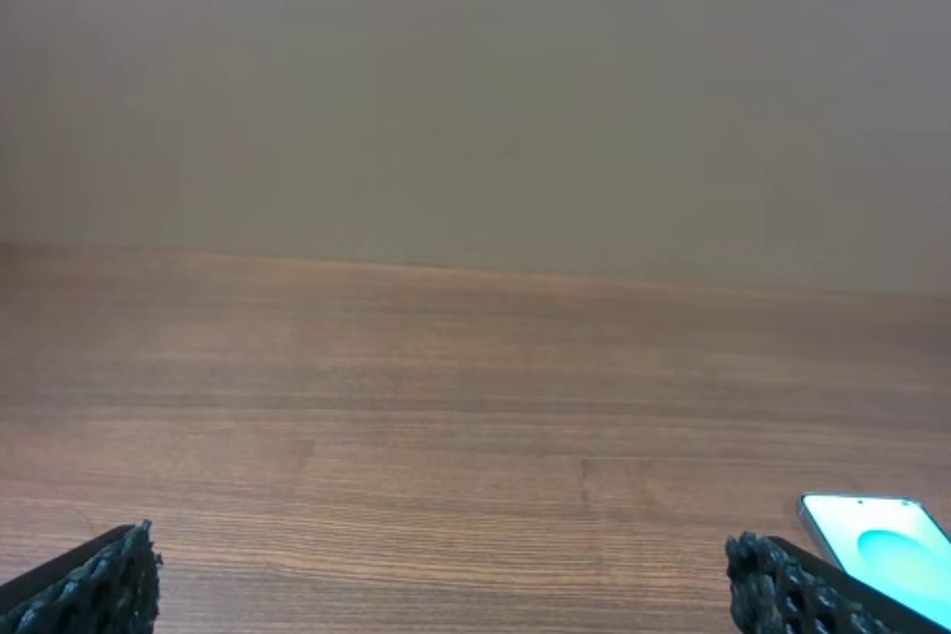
- Gripper needs to go left or right to reach the phone at column 877, row 533?
- right
- Please tell me the depth of the phone at column 877, row 533 as seen from the camera.
- 33.4 cm
